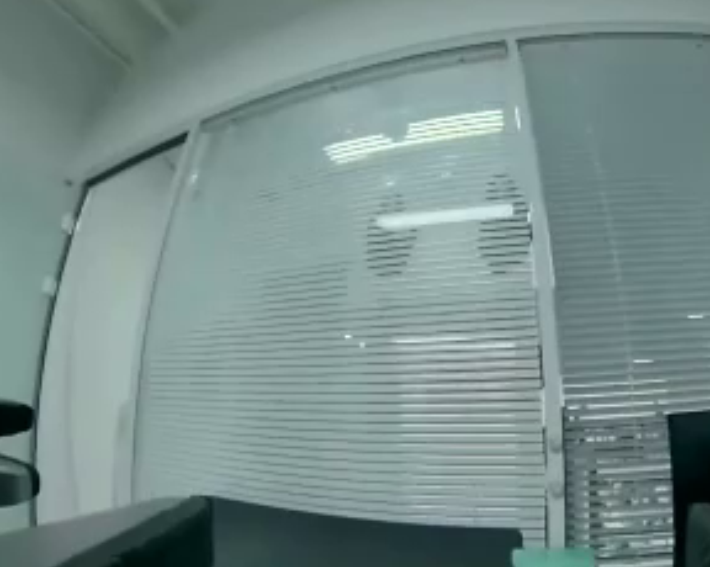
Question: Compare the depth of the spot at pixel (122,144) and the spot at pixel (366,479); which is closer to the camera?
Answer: spot at pixel (366,479)

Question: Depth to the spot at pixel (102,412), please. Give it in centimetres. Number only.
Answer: 146.5

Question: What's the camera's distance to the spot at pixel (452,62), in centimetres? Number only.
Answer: 122.8

